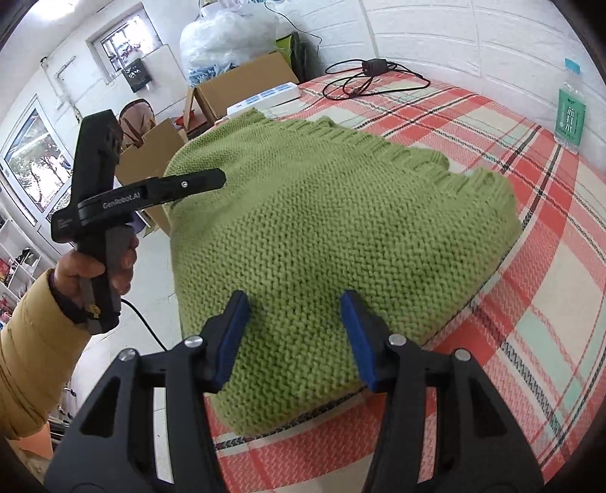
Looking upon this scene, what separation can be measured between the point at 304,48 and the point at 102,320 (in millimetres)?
992

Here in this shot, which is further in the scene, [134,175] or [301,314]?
[134,175]

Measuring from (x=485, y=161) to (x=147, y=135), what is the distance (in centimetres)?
88.6

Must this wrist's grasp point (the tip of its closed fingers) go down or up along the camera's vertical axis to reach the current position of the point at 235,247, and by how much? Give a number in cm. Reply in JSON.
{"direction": "up", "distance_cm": 3.2}

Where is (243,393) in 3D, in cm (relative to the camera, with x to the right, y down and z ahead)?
(-2.4, 7.3, 9.2)

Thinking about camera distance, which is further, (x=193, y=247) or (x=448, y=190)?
(x=193, y=247)

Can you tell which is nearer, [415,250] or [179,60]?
[415,250]

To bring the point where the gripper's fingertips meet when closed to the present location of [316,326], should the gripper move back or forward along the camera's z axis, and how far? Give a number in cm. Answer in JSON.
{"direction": "back", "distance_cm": 2.4}

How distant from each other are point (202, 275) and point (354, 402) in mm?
123

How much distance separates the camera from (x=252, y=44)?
609mm

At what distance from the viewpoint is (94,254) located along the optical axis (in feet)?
0.387

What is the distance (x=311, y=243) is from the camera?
0.437 feet

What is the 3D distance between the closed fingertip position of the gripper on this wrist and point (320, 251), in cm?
3.3

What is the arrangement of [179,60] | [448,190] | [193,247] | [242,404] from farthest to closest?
[179,60]
[193,247]
[448,190]
[242,404]

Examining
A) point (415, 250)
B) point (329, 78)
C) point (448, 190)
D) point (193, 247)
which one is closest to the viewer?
point (415, 250)

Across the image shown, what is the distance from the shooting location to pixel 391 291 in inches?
4.31

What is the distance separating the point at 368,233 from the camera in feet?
0.418

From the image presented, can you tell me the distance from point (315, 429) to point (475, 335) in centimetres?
11.1

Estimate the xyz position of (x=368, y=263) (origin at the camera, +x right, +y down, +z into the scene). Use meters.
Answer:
(0.039, 0.012, 0.119)

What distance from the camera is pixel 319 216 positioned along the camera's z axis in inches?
5.70

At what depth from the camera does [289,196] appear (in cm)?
16.0

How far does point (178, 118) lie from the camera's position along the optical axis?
147.2cm

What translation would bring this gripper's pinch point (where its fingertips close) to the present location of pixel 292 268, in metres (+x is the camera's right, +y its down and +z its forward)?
(-0.003, -0.021, -0.005)

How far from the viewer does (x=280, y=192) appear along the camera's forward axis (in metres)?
0.166

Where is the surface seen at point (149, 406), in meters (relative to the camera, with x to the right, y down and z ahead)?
(-0.049, 0.057, 0.052)

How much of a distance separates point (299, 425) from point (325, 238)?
0.381 ft

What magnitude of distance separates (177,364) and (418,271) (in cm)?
11.4
